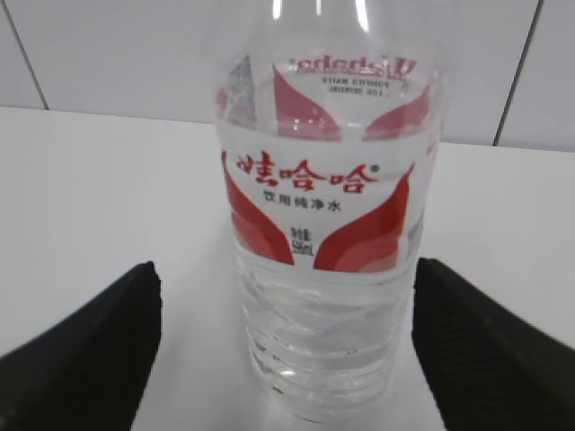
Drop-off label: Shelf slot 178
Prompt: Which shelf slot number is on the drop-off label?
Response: Slot 178.

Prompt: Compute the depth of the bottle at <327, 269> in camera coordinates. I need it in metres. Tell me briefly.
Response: Roughly 0.130 meters from the viewpoint.

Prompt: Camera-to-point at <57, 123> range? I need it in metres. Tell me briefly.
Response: About 0.396 meters from the camera.

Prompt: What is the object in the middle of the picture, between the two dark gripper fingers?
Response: A clear plastic water bottle.

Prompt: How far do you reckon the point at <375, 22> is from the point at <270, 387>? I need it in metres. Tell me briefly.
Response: approx 0.245 meters

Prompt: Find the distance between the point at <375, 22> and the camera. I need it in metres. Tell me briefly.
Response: It's about 0.308 meters away.

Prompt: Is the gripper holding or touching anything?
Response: No, the gripper doesn't appear to be holding or touching anything.

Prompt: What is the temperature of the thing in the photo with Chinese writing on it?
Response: Can't tell from the photo.

